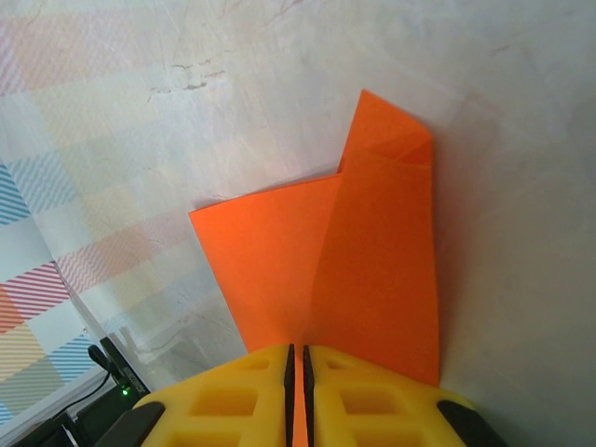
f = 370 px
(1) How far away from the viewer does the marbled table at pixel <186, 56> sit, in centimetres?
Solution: 8.0 cm
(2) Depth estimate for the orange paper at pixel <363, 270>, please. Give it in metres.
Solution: 0.066 m
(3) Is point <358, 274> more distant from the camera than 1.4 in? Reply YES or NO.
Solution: YES
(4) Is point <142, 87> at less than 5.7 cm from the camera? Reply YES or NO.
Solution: NO
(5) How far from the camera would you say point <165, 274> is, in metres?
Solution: 0.164 m
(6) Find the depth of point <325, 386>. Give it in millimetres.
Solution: 68 mm
